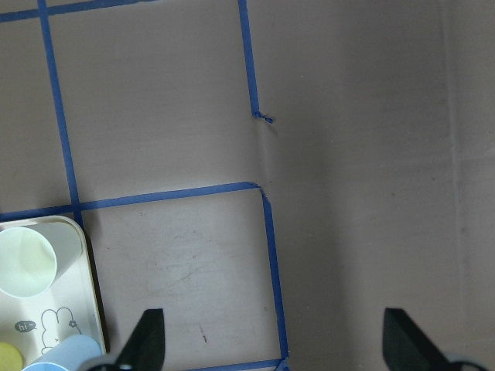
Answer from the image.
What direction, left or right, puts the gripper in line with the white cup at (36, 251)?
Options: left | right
left

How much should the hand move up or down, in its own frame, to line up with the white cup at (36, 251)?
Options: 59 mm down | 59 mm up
59 mm down

